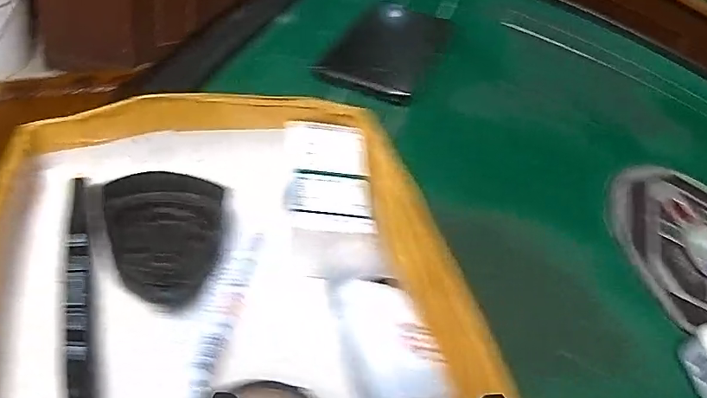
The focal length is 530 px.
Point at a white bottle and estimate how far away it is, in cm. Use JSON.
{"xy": [388, 354], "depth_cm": 20.0}
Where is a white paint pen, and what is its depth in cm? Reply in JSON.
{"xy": [219, 328], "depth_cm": 21.2}
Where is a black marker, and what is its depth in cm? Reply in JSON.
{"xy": [81, 328], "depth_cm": 19.1}
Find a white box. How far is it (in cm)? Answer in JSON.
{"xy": [329, 176], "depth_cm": 24.8}
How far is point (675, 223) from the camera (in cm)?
34.8
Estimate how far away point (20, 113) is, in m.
0.667
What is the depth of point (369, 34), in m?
0.413
